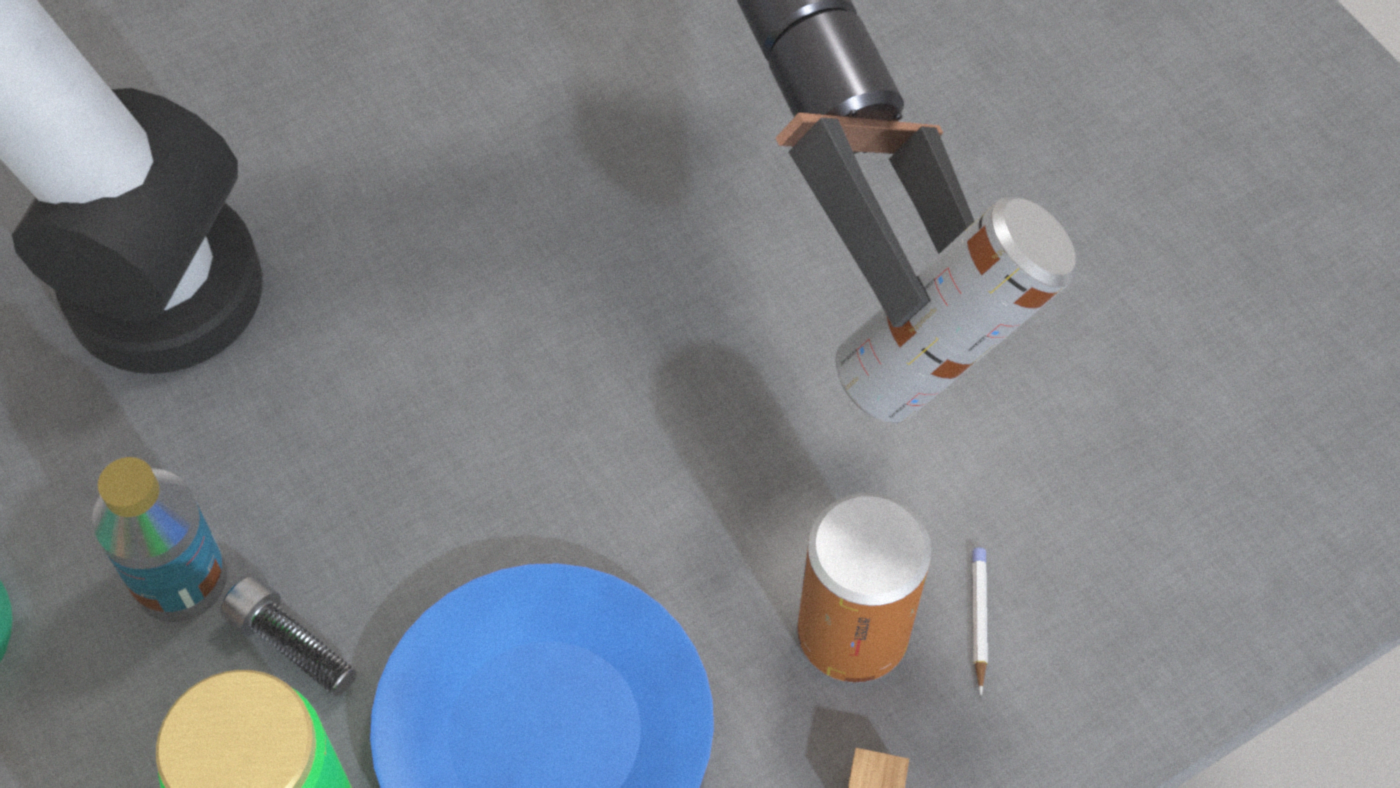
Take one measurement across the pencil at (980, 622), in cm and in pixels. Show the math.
True size ≈ 9.0 cm
Edge pixels: (979, 548), (981, 694)
Apparent size = sqrt((981 - 979)^2 + (694 - 548)^2) = 146 px
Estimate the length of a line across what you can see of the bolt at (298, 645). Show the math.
True size ≈ 9.0 cm
Edge pixels: (231, 589), (348, 687)
Apparent size = sqrt((348 - 231)^2 + (687 - 589)^2) = 153 px
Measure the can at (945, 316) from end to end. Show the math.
True size ≈ 13.9 cm
Edge pixels: (851, 398), (1057, 221)
Apparent size = sqrt((1057 - 851)^2 + (398 - 221)^2) = 272 px
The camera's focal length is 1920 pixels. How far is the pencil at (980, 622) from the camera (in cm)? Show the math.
Distance from the camera = focal length * true size / apparent size = 1920 * 9.0 / 146 = 118.4 cm
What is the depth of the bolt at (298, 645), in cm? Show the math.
Distance from the camera = focal length * true size / apparent size = 1920 * 9.0 / 153 = 112.9 cm
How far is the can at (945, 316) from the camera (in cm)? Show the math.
Distance from the camera = focal length * true size / apparent size = 1920 * 13.9 / 272 = 98.1 cm
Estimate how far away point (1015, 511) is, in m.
1.172
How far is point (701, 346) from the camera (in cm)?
122.9
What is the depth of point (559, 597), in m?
1.126
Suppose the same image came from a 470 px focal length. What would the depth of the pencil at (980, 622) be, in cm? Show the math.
Distance from the camera = focal length * true size / apparent size = 470 * 9.0 / 146 = 29.0 cm
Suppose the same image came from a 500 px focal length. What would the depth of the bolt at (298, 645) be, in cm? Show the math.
Distance from the camera = focal length * true size / apparent size = 500 * 9.0 / 153 = 29.4 cm
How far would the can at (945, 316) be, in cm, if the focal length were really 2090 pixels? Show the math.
Distance from the camera = focal length * true size / apparent size = 2090 * 13.9 / 272 = 106.8 cm
